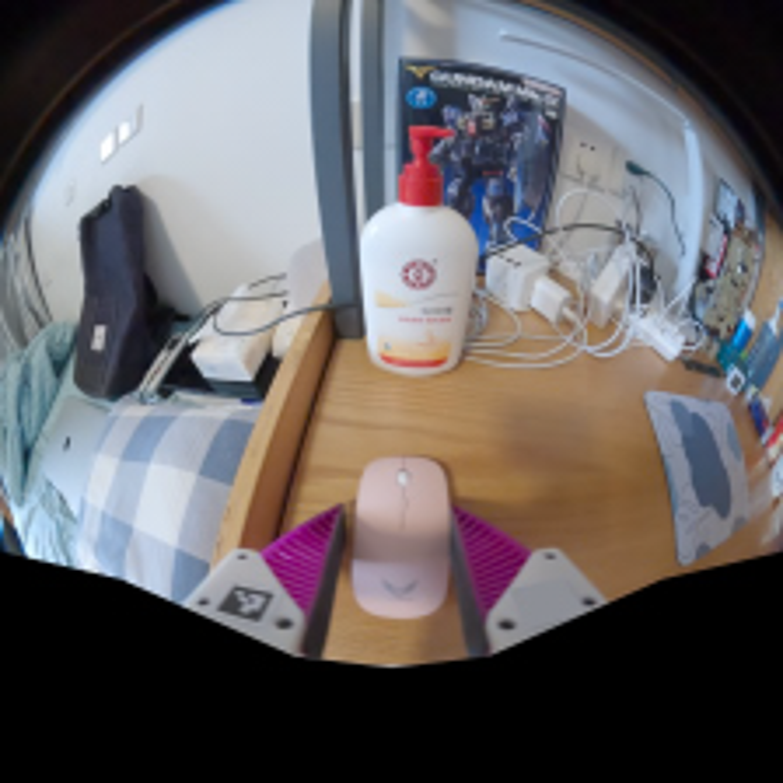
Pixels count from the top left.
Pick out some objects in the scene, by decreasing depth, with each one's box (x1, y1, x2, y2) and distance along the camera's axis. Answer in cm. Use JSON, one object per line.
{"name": "white charger", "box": [486, 245, 549, 311], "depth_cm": 31.7}
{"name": "white charger", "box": [531, 276, 573, 325], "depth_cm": 31.1}
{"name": "white cable", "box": [465, 294, 577, 364], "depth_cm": 30.7}
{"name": "white pump bottle", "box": [360, 126, 479, 378], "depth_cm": 18.7}

